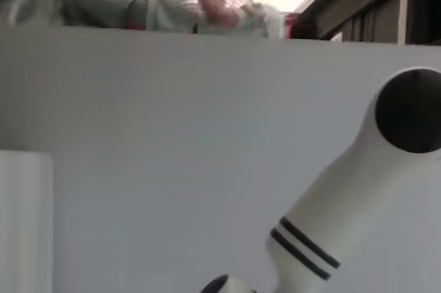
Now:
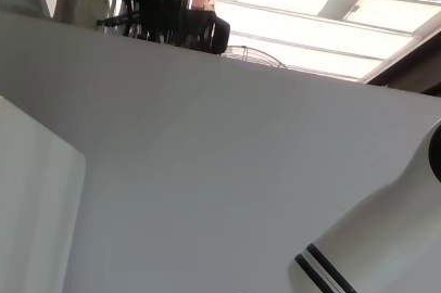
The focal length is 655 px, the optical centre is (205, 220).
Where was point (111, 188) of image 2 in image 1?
[82, 179]
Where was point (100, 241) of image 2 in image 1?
[80, 233]
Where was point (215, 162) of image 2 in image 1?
[180, 138]
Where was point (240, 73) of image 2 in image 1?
[191, 45]
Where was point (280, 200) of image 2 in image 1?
[249, 165]
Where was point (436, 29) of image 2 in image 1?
out of view
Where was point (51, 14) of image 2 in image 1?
out of view
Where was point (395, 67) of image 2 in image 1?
out of view
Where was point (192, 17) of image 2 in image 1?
out of view
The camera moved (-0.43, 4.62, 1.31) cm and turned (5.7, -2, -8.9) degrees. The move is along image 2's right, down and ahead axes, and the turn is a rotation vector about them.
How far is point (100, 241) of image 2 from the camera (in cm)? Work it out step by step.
In image 1: (80, 233)
Lens distortion: small
Corrected for the turn = (80, 233) rotated by (-5.7, 2, 8.9) degrees = (97, 280)
Shift in y = 280 − 241 = 39 px
Pixels from centre = 280 − 220 = 60 px
Depth = (focal length × move down − pixels from centre × move ahead) ÷ shift = (655 × 4.62 − 60 × 1.31) ÷ 39 = (3026.1 − 78.6) ÷ 39 = 2947.5 ÷ 39 = 75.6 cm
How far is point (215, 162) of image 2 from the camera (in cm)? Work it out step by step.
In image 1: (180, 138)
Lens distortion: small
Corrected for the turn = (180, 138) rotated by (-5.7, 2, 8.9) degrees = (211, 202)
Shift in y = 202 − 162 = 40 px
Pixels from centre = 202 − 220 = -18 px
Depth = (focal length × move down − pixels from centre × move ahead) ÷ shift = (655 × 4.62 − (-18) × 1.31) ÷ 40 = (3026.1 − (-23.58)) ÷ 40 = 3049.68 ÷ 40 = 76.2 cm
